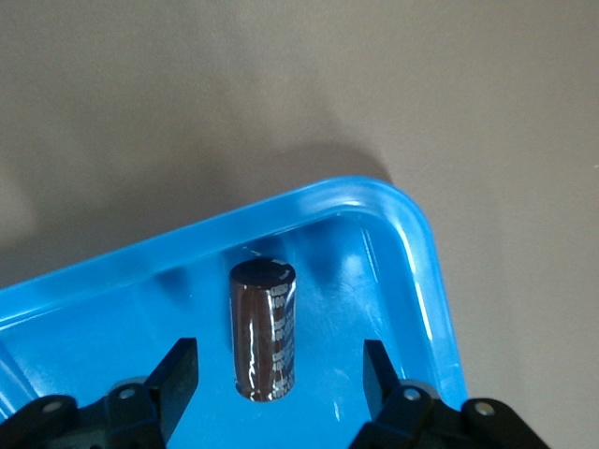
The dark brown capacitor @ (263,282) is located 1.7 inches from the end effector's fingertips.
